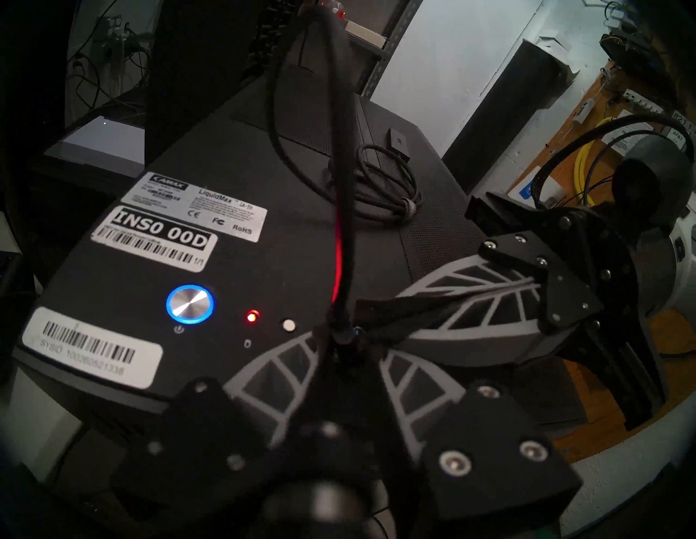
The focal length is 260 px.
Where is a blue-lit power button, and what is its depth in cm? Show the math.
Location: (189, 302)
Edge pixels: (166, 304), (214, 304)
Size in the image = 214 − 166 = 48 px
Actual size ≈ 1.8 cm
Depth = focal length × actual size ÷ size in the image = 260 × 1.8 ÷ 48 = 9.8 cm
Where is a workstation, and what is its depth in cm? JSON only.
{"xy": [187, 272], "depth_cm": 10.6}
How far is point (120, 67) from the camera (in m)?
0.877
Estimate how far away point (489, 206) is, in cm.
15.2
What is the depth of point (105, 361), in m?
0.071
